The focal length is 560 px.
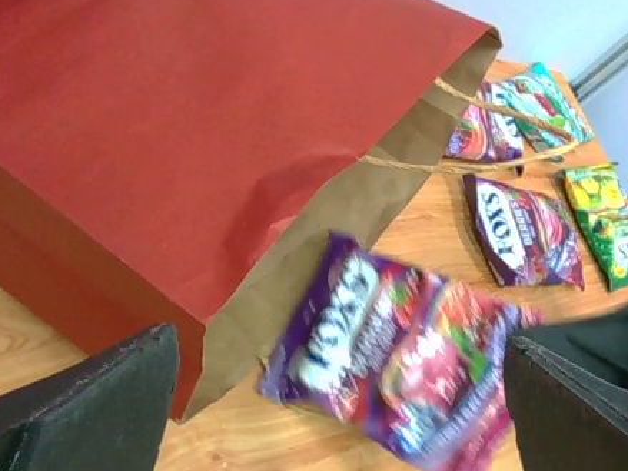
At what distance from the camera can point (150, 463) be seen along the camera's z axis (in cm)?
13.0

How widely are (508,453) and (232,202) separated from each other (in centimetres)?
36.7

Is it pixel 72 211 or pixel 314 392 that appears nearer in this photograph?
pixel 72 211

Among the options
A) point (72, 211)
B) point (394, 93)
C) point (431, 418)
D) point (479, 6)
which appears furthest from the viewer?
point (479, 6)

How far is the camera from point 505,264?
56.0 cm

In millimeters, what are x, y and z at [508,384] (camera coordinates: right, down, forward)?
(50, 38, 139)

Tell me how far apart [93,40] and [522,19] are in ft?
2.034

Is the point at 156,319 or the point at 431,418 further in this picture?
the point at 431,418

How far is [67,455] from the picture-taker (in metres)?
0.091

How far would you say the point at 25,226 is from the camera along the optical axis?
10.85 inches

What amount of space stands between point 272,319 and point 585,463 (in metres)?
0.341

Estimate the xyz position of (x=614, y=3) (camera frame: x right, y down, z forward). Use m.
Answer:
(0.412, -0.317, 0.761)

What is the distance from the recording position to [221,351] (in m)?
0.392

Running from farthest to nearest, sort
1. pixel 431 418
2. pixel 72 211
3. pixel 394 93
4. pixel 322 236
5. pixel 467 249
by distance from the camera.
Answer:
pixel 467 249 → pixel 322 236 → pixel 431 418 → pixel 394 93 → pixel 72 211

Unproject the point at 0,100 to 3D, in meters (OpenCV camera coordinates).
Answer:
(-0.144, -0.061, 0.266)

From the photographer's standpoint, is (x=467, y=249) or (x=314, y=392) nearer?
(x=314, y=392)

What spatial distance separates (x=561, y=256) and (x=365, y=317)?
1.096 feet

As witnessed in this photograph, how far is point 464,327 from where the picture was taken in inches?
14.15

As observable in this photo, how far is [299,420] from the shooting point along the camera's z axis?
0.401 m

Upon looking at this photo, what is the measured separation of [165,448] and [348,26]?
276 millimetres

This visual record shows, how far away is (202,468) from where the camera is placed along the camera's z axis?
0.354 meters

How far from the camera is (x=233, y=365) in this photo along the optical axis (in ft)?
1.291

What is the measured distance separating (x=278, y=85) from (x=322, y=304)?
17.6cm
